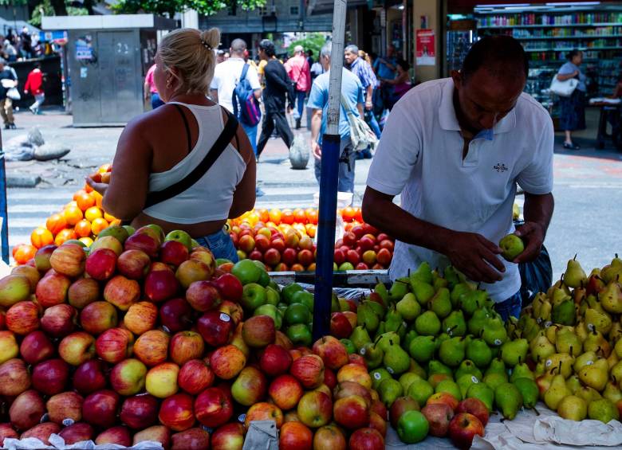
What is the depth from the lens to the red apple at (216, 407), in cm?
214.3
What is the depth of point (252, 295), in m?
2.629
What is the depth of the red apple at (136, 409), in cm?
214.8
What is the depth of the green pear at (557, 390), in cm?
253.9
